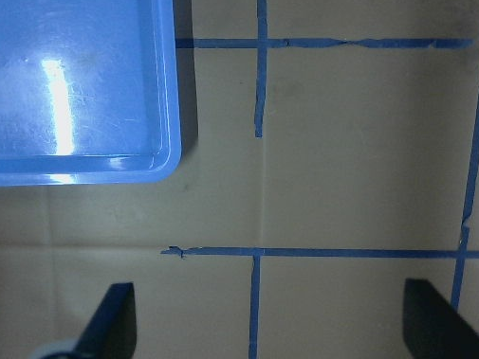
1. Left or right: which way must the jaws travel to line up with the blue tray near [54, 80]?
left
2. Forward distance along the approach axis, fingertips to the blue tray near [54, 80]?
32.4 centimeters
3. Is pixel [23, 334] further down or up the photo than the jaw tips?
down
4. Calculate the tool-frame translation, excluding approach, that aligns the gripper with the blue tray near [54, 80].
left by 20.8 centimeters, up by 8.5 centimeters
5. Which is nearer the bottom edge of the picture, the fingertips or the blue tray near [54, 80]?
the fingertips
